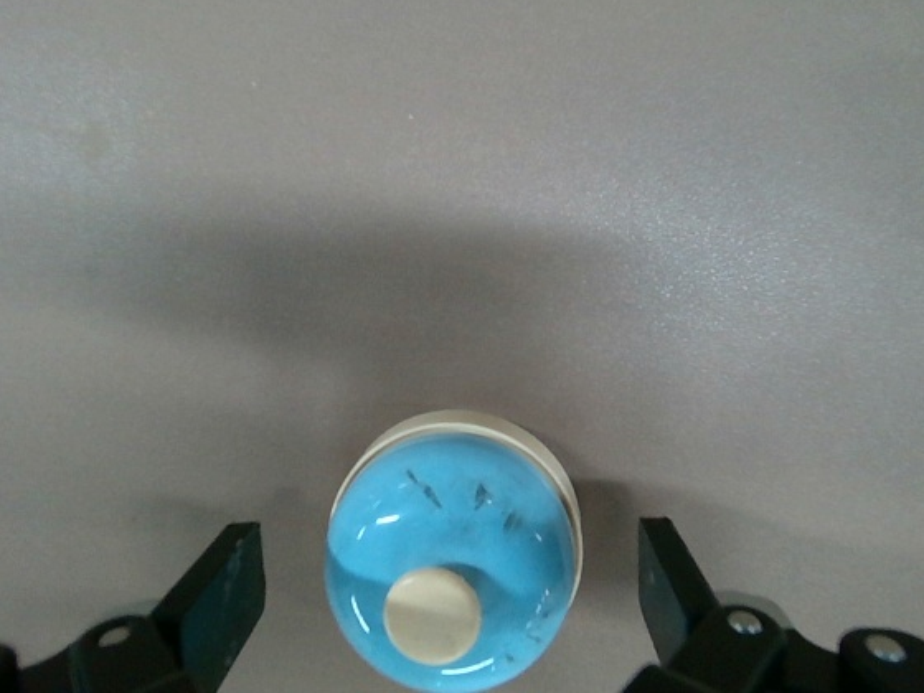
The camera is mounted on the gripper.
the blue bell at (x=452, y=568) z distance from camera - 13.2 cm
